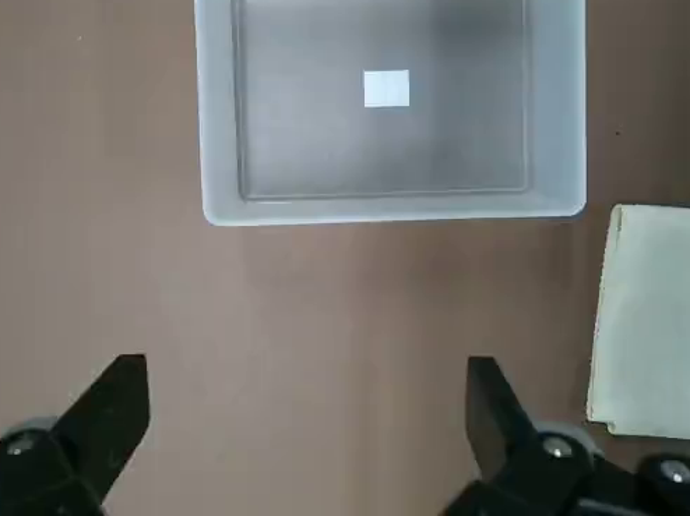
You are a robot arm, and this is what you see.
Set the gripper width for the small white label @ (387, 89): how wide is it in cm?

4.5

